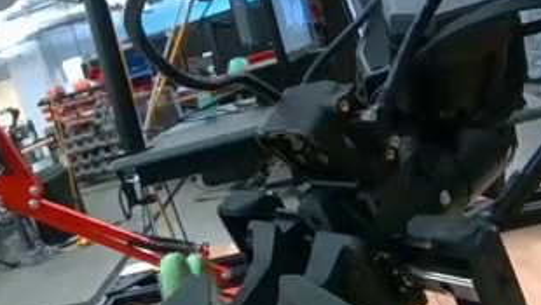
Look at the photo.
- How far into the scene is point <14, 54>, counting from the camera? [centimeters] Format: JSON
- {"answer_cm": 465.7}
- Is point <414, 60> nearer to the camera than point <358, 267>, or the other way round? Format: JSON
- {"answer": "point <358, 267>"}
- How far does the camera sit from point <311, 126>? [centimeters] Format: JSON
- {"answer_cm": 26.2}
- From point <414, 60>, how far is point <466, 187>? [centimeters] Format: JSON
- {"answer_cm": 7.5}
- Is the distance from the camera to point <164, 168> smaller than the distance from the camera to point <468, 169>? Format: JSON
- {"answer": false}
